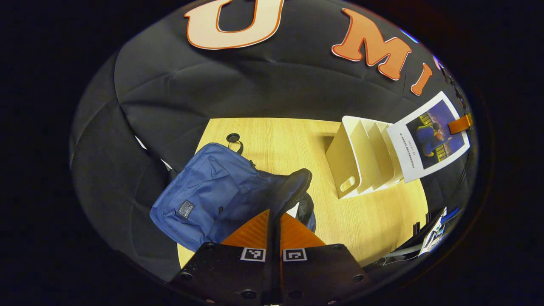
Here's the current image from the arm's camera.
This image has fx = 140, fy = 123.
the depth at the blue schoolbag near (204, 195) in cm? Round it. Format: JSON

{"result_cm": 28}

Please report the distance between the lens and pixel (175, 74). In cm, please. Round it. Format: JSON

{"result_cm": 30}

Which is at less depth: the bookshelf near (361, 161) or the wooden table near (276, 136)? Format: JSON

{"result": "bookshelf"}

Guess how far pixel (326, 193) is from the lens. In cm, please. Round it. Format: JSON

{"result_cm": 42}

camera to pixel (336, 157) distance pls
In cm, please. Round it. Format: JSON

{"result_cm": 44}

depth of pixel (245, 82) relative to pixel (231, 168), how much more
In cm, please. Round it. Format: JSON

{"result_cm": 7}

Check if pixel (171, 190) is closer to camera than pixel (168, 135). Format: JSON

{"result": true}

